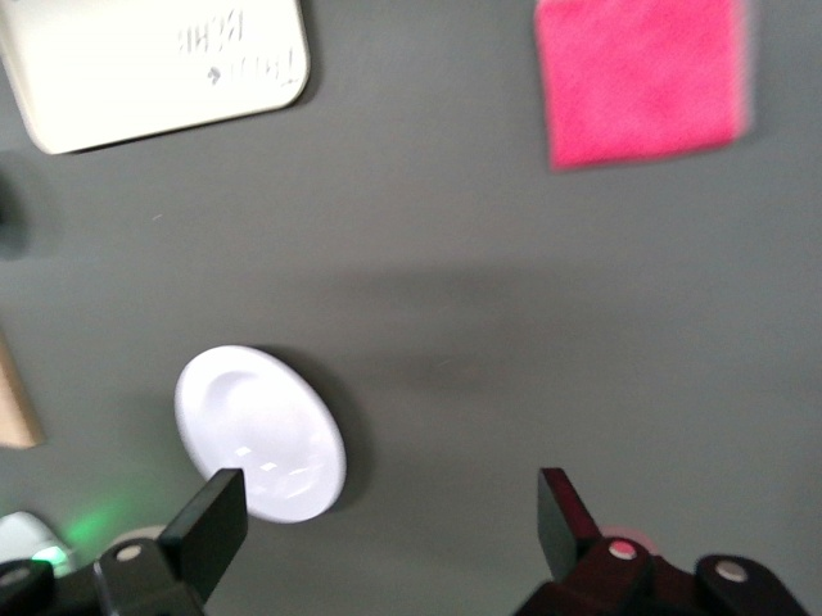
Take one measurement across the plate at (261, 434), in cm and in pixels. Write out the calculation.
Actual span: about 22.8 cm
Edges: (182, 371), (339, 494)
Span in the image = sqrt((339 - 182)^2 + (494 - 371)^2) = 199 px
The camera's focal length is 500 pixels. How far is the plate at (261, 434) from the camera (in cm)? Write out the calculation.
Distance from the camera = focal length * actual span / span in the image = 500 * 22.8 / 199 = 57.3 cm
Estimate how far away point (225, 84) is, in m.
0.45
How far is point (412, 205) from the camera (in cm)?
42.5
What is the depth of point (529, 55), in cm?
35.4
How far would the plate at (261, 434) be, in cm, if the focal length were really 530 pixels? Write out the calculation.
Distance from the camera = focal length * actual span / span in the image = 530 * 22.8 / 199 = 60.7 cm
